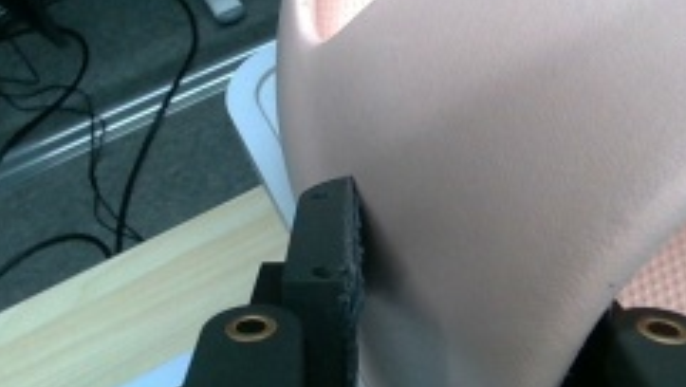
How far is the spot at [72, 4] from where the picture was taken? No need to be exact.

Maybe 159 cm.

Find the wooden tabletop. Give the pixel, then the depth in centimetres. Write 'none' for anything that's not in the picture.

[32, 365], 37 cm

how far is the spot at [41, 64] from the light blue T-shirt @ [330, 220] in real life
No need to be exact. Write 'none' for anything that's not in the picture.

none

